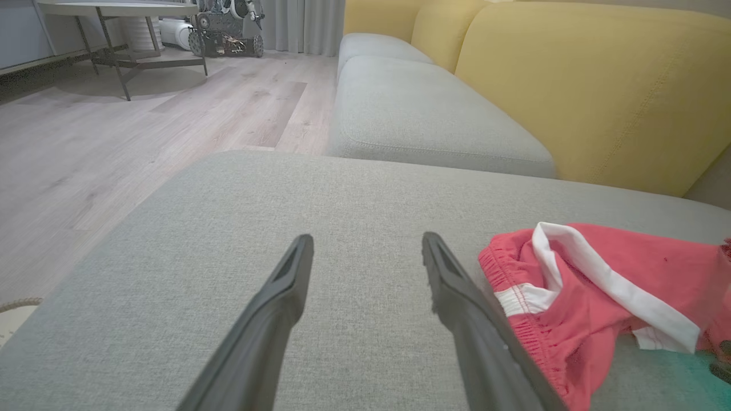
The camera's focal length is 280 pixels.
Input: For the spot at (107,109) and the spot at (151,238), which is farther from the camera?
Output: The spot at (107,109) is farther.
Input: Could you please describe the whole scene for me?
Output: This is an indoor view over a grey upholstered seat, with dark gripper fingers reaching in from the bottom edge and a crumpled red and white piece of fabric on the right. A sofa with grey cushions and yellow backs stretches into the background. Beyond the pale floor there is a round table, a wheeled machine and grey curtains.
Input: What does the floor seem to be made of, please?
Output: Wood or wood-look planks.
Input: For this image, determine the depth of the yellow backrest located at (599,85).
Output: That's 625 mm.
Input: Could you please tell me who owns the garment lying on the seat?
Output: Sorry, I can't tell who owns it from the photo.
